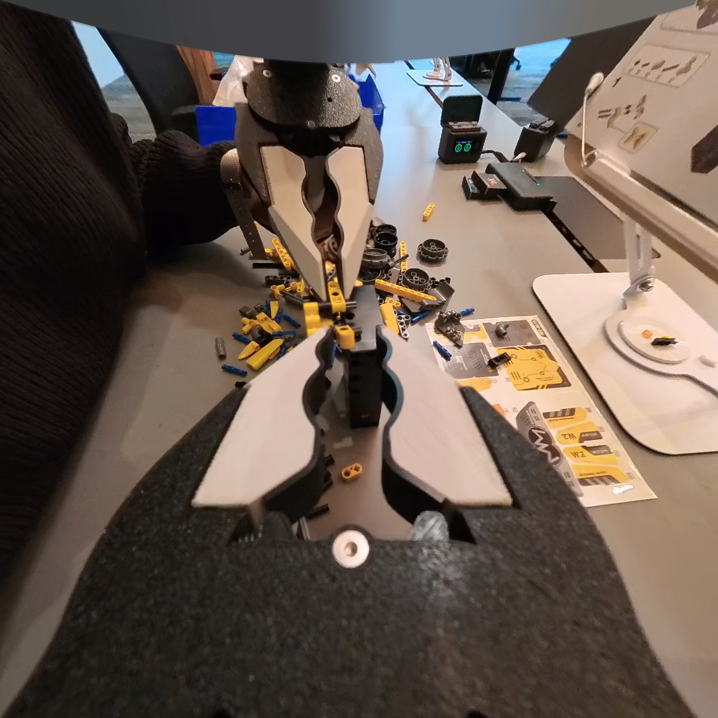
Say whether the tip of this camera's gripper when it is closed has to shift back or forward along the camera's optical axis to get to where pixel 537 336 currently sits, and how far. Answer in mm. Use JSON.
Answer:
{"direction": "forward", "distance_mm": 167}

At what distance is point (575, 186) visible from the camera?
537 millimetres

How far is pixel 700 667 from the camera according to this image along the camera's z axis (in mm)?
170

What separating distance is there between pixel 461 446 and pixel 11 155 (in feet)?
0.943

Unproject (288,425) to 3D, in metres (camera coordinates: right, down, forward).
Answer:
(-0.019, 0.018, 0.082)

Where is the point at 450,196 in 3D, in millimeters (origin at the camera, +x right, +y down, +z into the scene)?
(153, -273, 506)

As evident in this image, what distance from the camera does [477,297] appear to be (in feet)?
1.169

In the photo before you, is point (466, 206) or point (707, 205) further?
point (466, 206)

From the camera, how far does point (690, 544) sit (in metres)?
0.207

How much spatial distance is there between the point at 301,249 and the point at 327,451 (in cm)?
15.2

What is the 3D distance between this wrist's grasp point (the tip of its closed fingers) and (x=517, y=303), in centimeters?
27.5

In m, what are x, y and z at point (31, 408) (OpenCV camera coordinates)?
(-0.204, 0.031, 0.188)

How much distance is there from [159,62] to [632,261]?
148.1 cm

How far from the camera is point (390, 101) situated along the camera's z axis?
89.2 centimetres

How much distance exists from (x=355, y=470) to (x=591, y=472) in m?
0.184

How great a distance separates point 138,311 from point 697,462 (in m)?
0.535

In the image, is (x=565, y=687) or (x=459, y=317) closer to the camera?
(x=565, y=687)

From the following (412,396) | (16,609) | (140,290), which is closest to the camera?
(412,396)

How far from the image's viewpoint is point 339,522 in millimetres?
210

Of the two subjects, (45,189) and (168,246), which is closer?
(45,189)

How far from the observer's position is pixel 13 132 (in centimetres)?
17.8

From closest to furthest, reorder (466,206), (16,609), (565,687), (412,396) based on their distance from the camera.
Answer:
(565,687) → (412,396) → (16,609) → (466,206)

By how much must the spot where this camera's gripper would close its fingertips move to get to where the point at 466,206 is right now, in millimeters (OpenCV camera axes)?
(173, -231, 333)

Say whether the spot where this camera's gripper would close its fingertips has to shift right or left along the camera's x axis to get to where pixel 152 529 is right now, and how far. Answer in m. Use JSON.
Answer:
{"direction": "left", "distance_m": 0.040}

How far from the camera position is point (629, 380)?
0.930ft

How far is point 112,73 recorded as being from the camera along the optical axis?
336.2 centimetres

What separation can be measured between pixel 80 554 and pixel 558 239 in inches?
23.80
